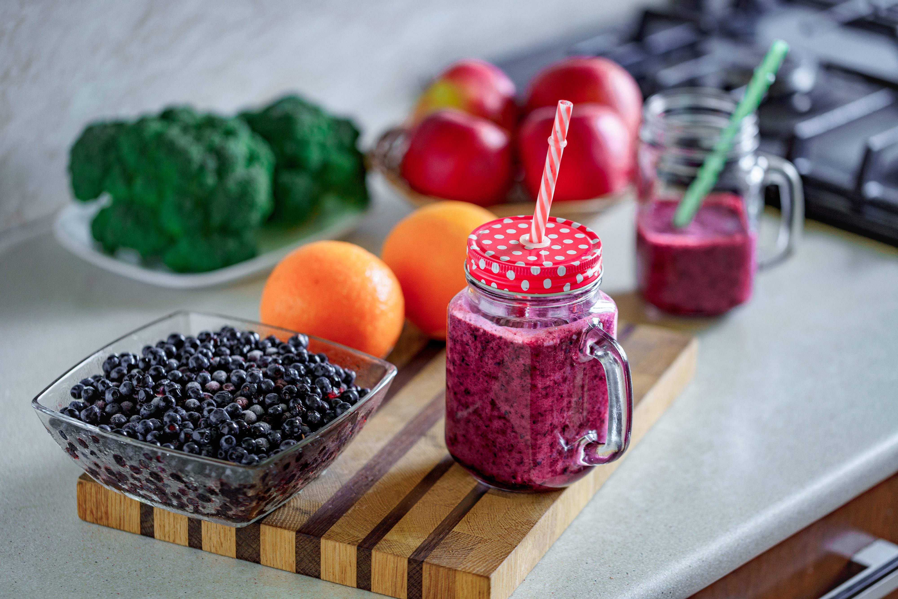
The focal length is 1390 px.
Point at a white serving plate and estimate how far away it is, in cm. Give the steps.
Location: (166, 277)
Edge pixels: (69, 250), (357, 224)
Apparent span = √((357 - 69)² + (250 - 224)²) = 289 px
True span ≈ 20.1 cm
Distance from the camera = focal length × true span / apparent span = 1390 × 20.1 / 289 = 96.7 cm
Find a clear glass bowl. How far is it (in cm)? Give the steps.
Location: (193, 471)
Edge pixels: (56, 441), (363, 425)
Apparent span = √((363 - 56)² + (441 - 425)²) = 307 px
True span ≈ 15.2 cm
Distance from the camera = focal length × true span / apparent span = 1390 × 15.2 / 307 = 68.8 cm
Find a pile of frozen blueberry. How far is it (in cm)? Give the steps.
Location: (217, 393)
Edge pixels: (72, 396), (368, 391)
Apparent span = √((368 - 72)² + (396 - 391)²) = 296 px
True span ≈ 15.0 cm
Distance from the camera = focal length × true span / apparent span = 1390 × 15.0 / 296 = 70.4 cm
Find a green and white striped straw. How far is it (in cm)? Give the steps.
Location: (729, 135)
Edge pixels: (677, 228), (783, 41)
Apparent span = √((783 - 677)² + (228 - 41)²) = 215 px
True span ≈ 13.6 cm
Distance from the camera = focal length × true span / apparent span = 1390 × 13.6 / 215 = 87.9 cm
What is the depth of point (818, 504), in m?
0.76
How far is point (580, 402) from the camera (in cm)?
70.3
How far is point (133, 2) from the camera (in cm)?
99.4
